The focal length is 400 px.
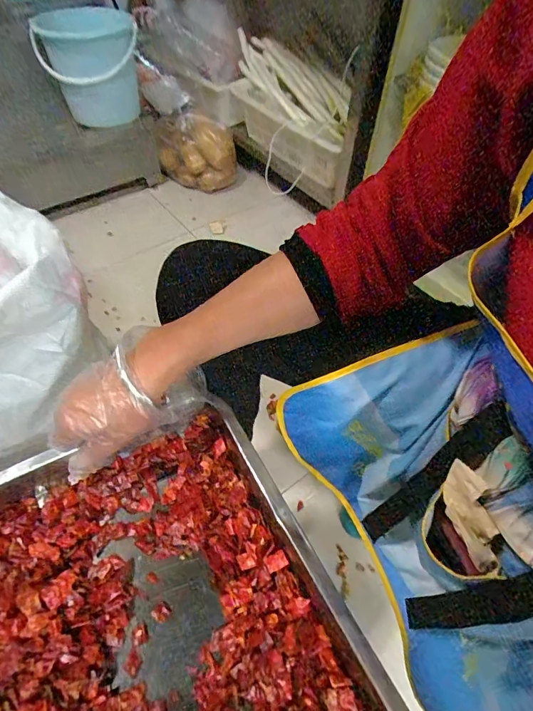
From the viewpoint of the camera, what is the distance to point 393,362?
413mm

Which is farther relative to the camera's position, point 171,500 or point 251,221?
point 251,221

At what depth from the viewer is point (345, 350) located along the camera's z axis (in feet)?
1.49

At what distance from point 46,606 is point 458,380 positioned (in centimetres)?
40.8

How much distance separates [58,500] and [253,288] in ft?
0.86

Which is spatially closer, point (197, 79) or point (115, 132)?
point (115, 132)

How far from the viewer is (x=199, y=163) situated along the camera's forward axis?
127.8 cm

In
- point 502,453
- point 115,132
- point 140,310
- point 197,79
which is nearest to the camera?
point 502,453

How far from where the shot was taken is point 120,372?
32.6 cm

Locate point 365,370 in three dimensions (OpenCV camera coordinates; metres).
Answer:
(0.103, 0.015, 0.416)

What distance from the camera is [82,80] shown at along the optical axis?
1.04 meters

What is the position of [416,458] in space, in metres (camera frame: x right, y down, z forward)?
(0.161, 0.111, 0.432)

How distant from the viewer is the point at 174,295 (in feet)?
1.56

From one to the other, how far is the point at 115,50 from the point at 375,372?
48.27 inches

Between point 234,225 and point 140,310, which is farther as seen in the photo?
point 234,225

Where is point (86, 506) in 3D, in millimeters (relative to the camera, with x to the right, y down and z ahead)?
(-164, 138, 367)

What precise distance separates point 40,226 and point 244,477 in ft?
1.29

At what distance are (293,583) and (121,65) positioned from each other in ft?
4.57

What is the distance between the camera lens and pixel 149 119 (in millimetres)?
1154

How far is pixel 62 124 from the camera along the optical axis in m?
1.02

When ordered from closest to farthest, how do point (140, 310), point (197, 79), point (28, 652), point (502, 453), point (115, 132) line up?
point (28, 652)
point (502, 453)
point (140, 310)
point (115, 132)
point (197, 79)

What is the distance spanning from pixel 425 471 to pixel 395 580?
0.18 meters

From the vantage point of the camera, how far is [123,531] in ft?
1.18
